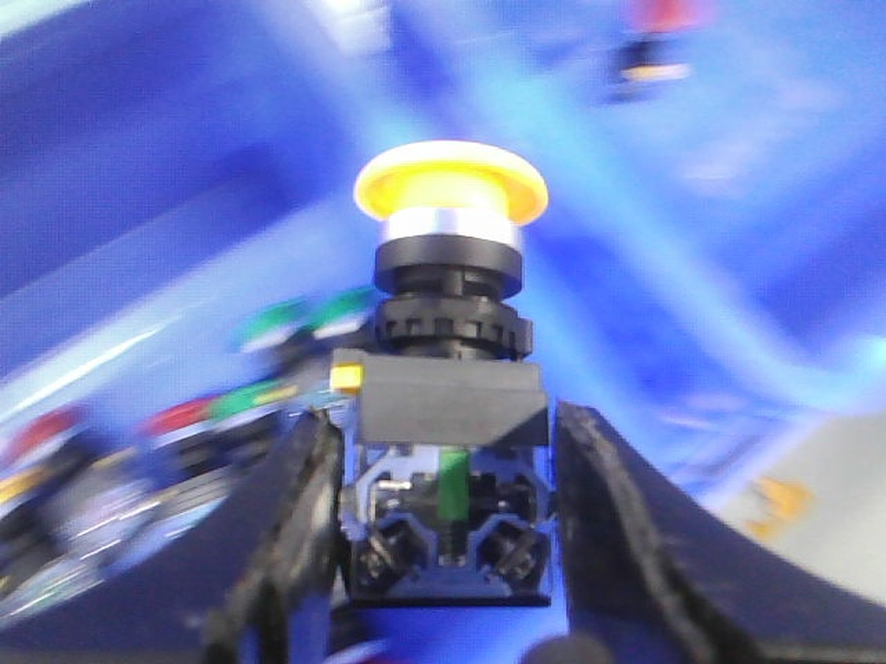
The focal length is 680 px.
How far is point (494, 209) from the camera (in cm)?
12.5
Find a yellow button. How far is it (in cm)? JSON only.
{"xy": [432, 173], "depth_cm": 12.3}
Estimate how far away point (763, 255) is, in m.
0.436
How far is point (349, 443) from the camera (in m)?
0.109
